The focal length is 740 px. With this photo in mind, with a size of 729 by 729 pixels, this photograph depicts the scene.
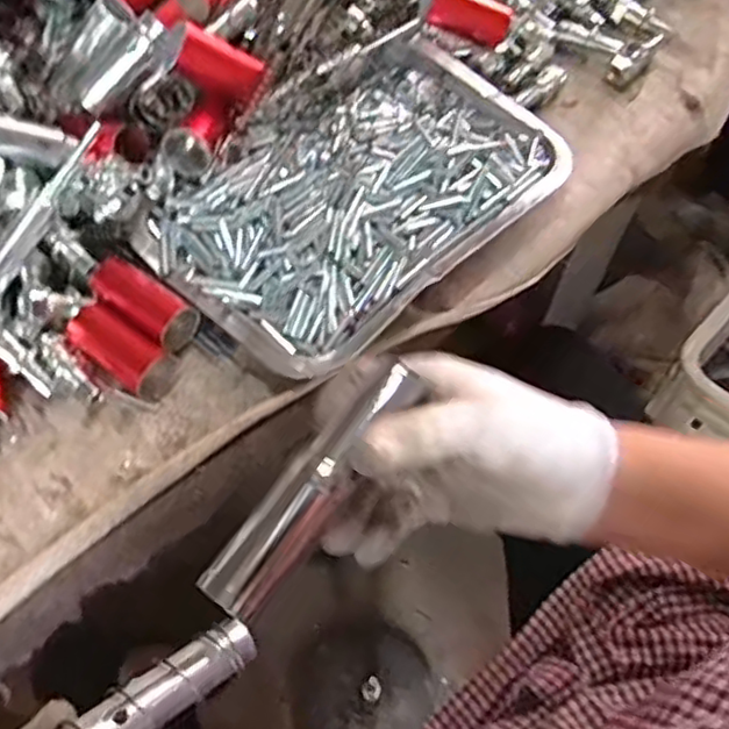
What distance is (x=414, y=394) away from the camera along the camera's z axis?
32.7cm

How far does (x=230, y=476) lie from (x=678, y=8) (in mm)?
539

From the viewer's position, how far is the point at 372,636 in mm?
912

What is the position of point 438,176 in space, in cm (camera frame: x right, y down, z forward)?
(4.8, -12.0, 47.7)

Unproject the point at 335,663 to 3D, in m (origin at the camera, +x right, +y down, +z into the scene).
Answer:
(-0.035, 0.358, 0.889)

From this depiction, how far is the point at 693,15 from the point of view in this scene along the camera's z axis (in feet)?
2.053

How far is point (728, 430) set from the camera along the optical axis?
759 mm

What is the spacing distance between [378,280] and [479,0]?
0.240 metres

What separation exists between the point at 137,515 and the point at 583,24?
1.620ft

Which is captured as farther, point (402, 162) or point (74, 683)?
point (74, 683)

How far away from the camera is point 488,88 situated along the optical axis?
0.520 metres

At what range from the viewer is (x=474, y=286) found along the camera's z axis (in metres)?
0.476

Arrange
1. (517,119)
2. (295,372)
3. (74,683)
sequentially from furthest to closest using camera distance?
1. (74,683)
2. (517,119)
3. (295,372)

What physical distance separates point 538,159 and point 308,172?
0.157m

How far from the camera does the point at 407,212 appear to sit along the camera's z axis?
0.467 meters

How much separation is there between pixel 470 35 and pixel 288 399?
1.035 feet

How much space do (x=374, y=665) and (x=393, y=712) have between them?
56mm

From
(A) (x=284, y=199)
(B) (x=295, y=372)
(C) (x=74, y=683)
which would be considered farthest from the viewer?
(C) (x=74, y=683)

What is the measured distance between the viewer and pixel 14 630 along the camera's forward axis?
0.371m

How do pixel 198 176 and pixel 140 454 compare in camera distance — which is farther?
pixel 198 176

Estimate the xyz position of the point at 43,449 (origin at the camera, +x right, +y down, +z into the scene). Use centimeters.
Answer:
(-17.9, 4.7, 41.3)

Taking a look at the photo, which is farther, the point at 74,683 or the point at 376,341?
the point at 74,683

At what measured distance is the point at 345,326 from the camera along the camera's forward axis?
1.420ft
